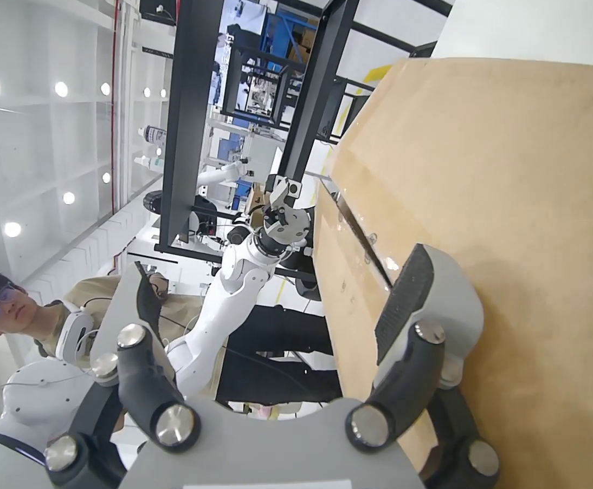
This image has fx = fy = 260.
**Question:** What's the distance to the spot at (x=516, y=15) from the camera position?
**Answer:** Somewhere near 29.1 cm.

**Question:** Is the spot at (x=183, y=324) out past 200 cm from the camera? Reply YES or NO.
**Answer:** NO

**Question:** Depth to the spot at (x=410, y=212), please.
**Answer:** The depth is 16.1 cm.

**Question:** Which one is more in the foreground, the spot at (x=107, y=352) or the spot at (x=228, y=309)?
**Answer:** Pretty sure it's the spot at (x=107, y=352).

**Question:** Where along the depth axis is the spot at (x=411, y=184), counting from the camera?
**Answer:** 16.7 cm, roughly.

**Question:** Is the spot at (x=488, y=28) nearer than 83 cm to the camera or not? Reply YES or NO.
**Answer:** YES

